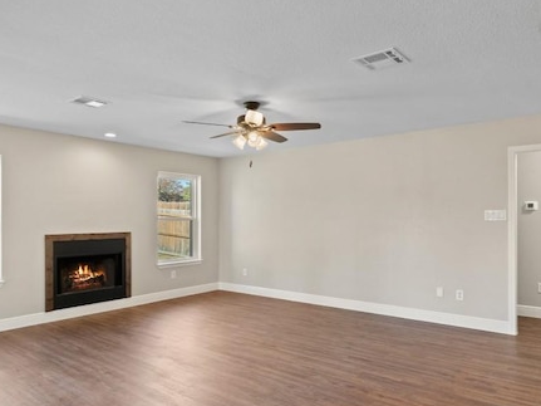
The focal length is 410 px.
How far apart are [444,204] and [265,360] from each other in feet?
10.2

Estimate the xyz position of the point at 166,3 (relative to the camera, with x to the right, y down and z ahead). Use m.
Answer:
(-0.57, -1.09, 2.28)

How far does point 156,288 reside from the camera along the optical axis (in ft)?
22.0

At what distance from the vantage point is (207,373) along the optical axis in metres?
3.54

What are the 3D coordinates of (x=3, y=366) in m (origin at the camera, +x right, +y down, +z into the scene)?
(-2.49, 1.52, 3.70)

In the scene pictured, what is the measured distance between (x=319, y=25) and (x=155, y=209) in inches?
193

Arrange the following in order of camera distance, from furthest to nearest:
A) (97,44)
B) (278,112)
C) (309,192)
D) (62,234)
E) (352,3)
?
(309,192)
(62,234)
(278,112)
(97,44)
(352,3)

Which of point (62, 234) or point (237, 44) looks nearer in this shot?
point (237, 44)

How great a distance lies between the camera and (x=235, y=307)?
6.21 m

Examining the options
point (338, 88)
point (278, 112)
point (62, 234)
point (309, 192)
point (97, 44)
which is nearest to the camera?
point (97, 44)

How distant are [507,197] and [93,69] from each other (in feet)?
15.1

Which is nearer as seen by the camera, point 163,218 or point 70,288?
point 70,288

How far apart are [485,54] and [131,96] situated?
3.00 m

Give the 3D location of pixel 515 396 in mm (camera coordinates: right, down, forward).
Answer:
(1868, 1479, 3086)

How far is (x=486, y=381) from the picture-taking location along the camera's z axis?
3.38 meters

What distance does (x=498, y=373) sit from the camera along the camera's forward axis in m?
3.54

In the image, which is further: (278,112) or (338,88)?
(278,112)

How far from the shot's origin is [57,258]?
216 inches

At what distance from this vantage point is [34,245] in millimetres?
5266

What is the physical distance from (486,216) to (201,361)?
12.3 feet

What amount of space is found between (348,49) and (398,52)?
36 cm

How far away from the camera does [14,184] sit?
510 centimetres

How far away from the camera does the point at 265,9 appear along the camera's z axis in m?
2.35
